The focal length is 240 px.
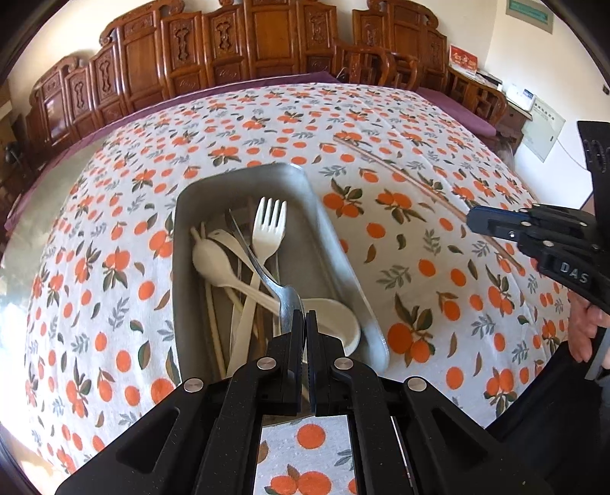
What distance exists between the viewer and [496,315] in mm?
186

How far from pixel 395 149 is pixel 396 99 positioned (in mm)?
339

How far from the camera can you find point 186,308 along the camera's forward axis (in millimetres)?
150

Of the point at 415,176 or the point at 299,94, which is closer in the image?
the point at 415,176

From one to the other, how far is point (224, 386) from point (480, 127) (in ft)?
4.325

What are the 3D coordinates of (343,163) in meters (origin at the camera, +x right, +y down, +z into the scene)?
(0.054, -0.132, 0.304)

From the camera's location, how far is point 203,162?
30.6 cm

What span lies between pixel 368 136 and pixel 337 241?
293 mm

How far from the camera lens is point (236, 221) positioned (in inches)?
9.27

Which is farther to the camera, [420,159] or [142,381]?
[420,159]

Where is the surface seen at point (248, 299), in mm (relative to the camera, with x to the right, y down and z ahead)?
(-42, 30, 168)

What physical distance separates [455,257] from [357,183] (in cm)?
15.1

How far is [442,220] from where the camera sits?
25.4cm

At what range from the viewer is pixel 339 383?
0.236ft

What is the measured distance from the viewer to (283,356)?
86mm

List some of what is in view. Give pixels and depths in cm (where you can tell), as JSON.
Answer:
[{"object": "grey metal tray", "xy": [243, 171], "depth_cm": 21.0}, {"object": "metal utensil", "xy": [287, 300]}, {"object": "white plastic fork", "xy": [269, 229], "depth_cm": 18.7}, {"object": "long brown chopstick", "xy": [400, 174], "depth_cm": 29.9}]

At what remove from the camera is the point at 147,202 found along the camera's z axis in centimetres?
26.1

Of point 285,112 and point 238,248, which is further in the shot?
point 285,112
